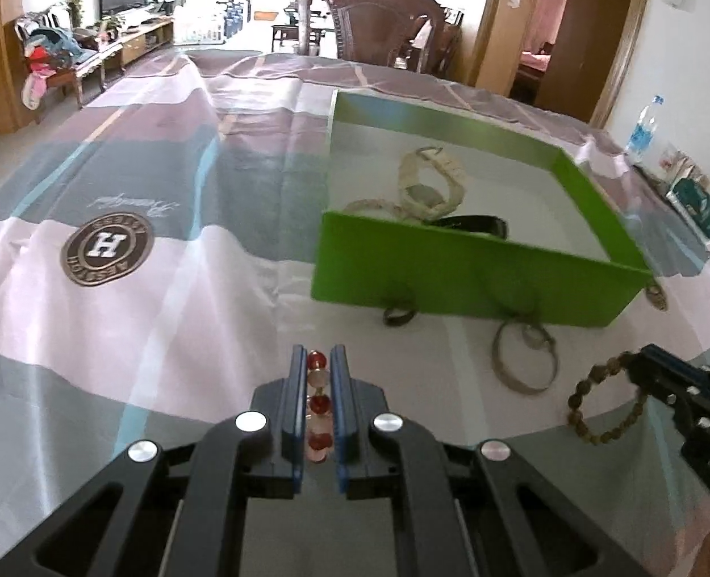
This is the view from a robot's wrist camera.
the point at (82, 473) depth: 12.2 cm
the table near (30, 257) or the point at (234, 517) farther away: the table near (30, 257)
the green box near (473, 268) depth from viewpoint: 20.6 cm
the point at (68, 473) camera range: 11.8 cm
